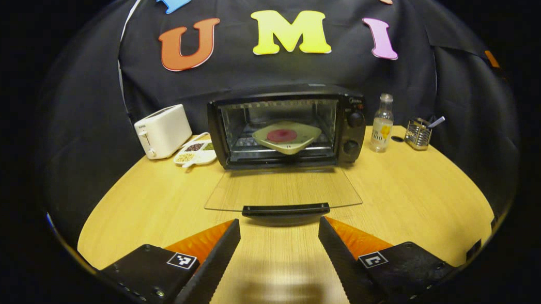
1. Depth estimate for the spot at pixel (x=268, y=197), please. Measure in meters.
0.301
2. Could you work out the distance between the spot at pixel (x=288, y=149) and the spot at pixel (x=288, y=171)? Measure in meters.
0.064
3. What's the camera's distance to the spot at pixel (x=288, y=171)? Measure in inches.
14.5
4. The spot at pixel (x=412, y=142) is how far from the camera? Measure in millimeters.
371
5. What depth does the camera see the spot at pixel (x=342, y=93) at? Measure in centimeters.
27.3
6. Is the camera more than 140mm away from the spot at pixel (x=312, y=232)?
Yes.
